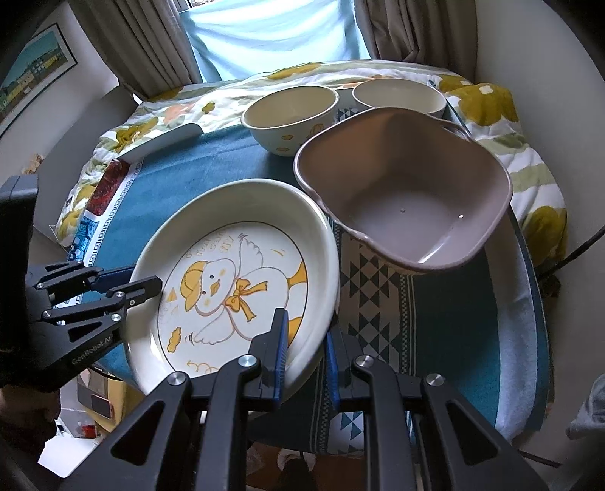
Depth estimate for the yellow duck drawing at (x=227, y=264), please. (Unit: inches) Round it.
about 7 inches
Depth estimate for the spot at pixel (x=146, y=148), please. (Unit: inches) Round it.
about 15 inches
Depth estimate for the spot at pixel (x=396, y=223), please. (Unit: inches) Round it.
about 7 inches
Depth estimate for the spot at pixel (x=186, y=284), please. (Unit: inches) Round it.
about 7 inches
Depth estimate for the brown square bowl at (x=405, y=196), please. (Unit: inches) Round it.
about 8 inches
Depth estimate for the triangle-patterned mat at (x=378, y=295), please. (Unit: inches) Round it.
about 7 inches
